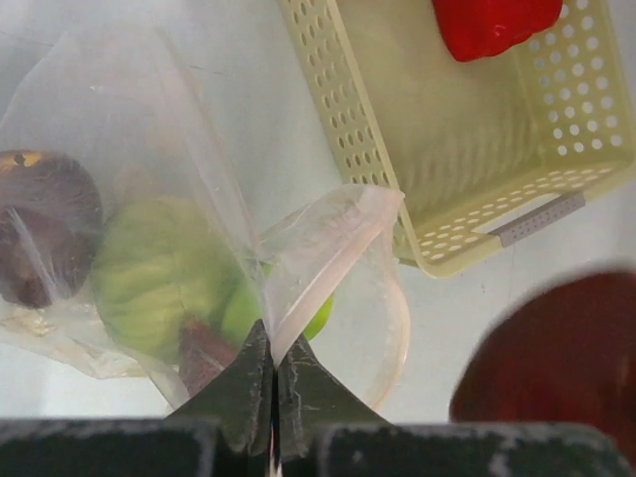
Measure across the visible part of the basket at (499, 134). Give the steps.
True size ≈ 21.6 cm
Opposite edges: (329, 141), (615, 45)
Size in the image = √((615 − 329)² + (141 − 45)²) = 302 px
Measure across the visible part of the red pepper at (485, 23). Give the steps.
True size ≈ 8.2 cm
Opposite edges: (438, 23), (554, 23)
Size in the image = 554 − 438 = 116 px
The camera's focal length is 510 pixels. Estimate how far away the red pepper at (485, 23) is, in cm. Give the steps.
Depth = focal length × true size ÷ size in the image = 510 × 8.2 ÷ 116 = 36.1 cm
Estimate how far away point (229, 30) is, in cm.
34.8
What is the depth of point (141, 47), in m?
0.330
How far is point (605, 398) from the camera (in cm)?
14.3
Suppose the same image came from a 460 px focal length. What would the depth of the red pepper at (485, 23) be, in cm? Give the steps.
Depth = focal length × true size ÷ size in the image = 460 × 8.2 ÷ 116 = 32.5 cm
